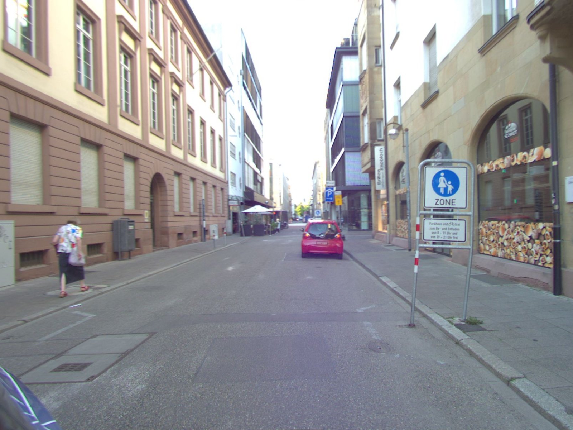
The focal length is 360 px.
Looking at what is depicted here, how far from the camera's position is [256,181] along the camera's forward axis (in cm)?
5312

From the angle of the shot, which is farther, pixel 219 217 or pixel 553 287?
pixel 219 217

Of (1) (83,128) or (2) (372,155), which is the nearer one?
(1) (83,128)

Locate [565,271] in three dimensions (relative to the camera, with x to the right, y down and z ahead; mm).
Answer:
(4521, 885, 5586)

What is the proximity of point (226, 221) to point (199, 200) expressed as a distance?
7.53 meters

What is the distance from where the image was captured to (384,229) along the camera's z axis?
21.0m

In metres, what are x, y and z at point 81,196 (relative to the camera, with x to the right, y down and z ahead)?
(-6.67, -0.59, 12.00)

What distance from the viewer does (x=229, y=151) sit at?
35002mm

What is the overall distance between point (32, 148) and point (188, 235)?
1228cm

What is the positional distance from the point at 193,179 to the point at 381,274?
1701 centimetres

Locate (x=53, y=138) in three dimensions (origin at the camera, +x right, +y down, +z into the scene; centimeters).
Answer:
(-659, -211, 1046)

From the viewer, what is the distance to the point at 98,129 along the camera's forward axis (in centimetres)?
1267

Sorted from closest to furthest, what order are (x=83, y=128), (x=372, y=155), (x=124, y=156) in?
1. (x=83, y=128)
2. (x=124, y=156)
3. (x=372, y=155)

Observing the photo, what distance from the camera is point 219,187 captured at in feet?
99.2

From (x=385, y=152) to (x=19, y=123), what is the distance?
1423cm

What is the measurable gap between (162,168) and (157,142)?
4.16 feet

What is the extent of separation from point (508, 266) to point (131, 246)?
12.2 metres

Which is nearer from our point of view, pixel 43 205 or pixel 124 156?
pixel 43 205

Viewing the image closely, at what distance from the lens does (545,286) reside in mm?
6108

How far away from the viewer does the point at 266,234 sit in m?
34.1

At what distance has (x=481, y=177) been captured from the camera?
4.76 meters

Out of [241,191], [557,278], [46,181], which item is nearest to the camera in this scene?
[557,278]

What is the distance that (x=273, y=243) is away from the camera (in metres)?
23.2
